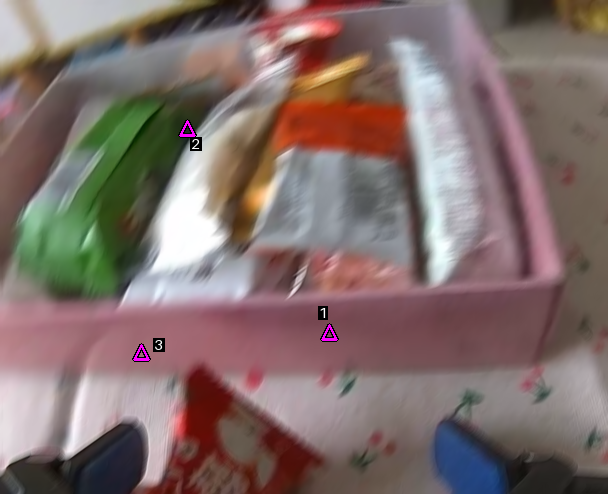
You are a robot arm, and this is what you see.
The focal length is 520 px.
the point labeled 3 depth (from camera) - 18 cm
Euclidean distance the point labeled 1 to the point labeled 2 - 14 cm
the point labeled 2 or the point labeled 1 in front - the point labeled 1
